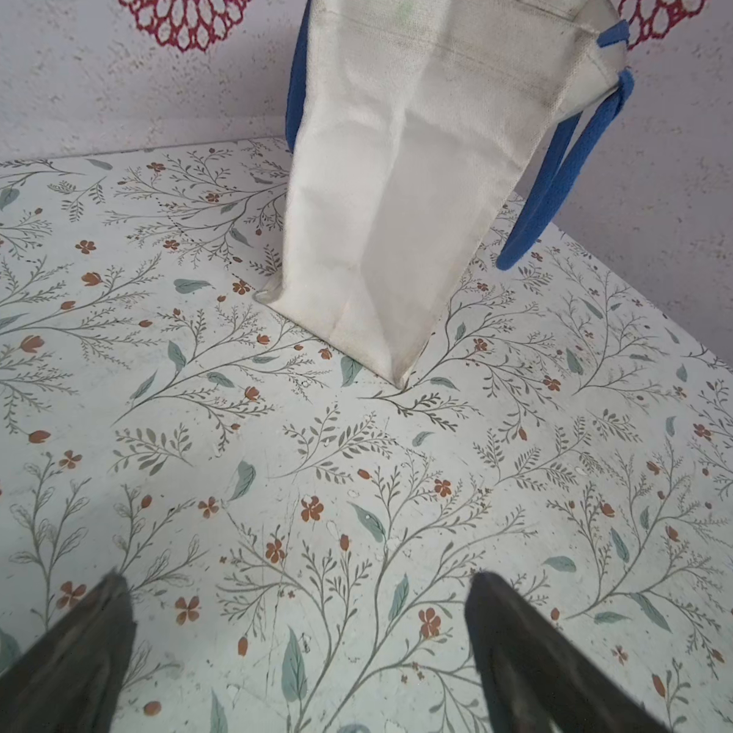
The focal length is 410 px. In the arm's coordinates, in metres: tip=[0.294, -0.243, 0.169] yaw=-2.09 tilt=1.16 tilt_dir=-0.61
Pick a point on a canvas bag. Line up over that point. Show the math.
Canvas bag: at (440, 85)
Spot straight below the gripper: (250, 662)
Offset right in the picture ≈ 0.063 m
Offset up in the picture ≈ 0.227 m
Picture right, in the arm's axes = (cos(yaw), sin(yaw)) = (cos(-2.09), sin(-2.09)) = (-0.496, -0.868)
Picture up, in the arm's axes = (-sin(yaw), cos(yaw)) = (0.868, -0.496)
Move = offset right * picture right + offset up * picture up = 0.063 * (-0.496, -0.868) + 0.227 * (0.868, -0.496) = (0.166, -0.167) m
Goal = tip + move = (0.294, -0.243) + (0.166, -0.167) = (0.460, -0.410) m
Distance to move = sqrt(0.166^2 + (-0.167)^2) = 0.235 m
Lined up before moving (within 0.02 m)? 0.235 >= 0.02, so no
